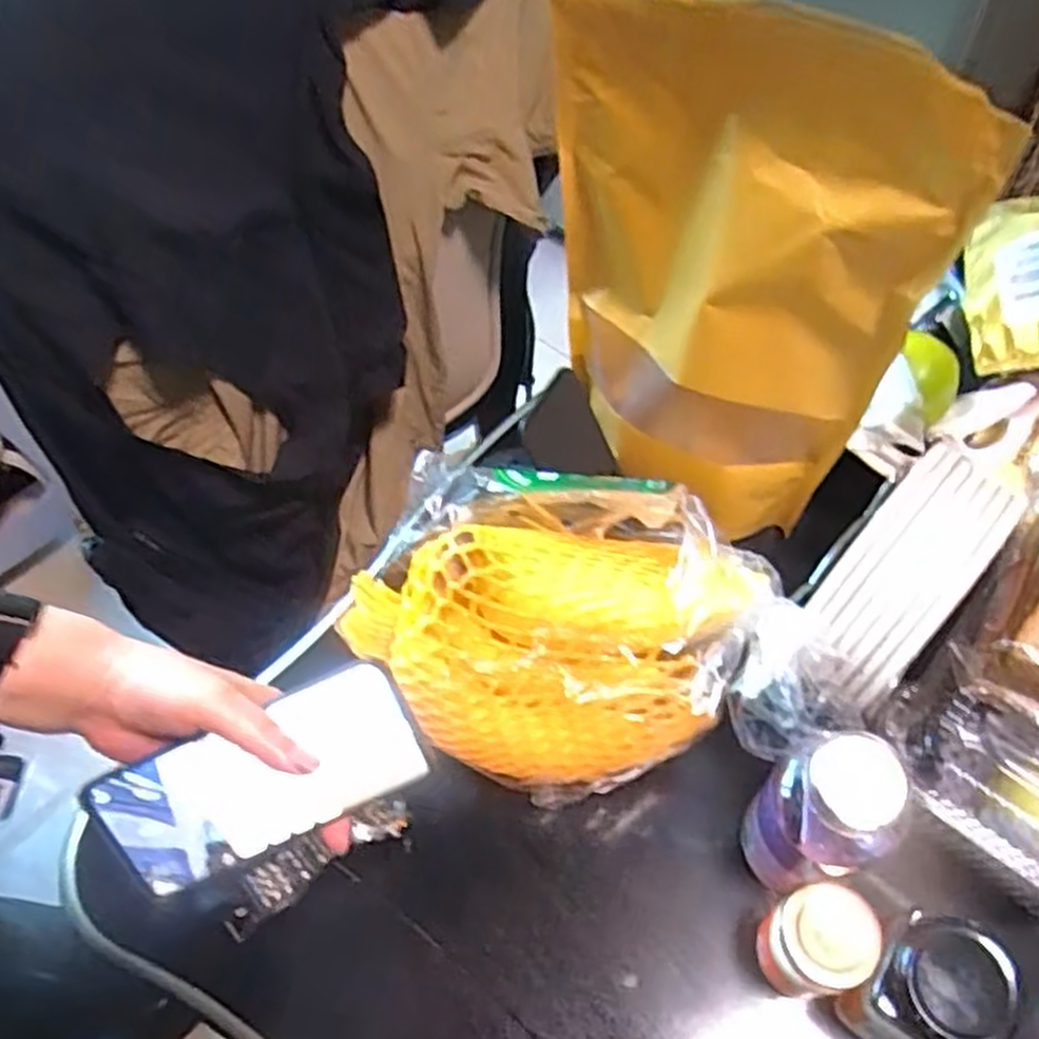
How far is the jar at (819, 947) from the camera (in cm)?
44.0
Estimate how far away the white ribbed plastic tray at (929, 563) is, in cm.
44.2
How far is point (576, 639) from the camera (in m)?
0.43
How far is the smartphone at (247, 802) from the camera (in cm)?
43.9
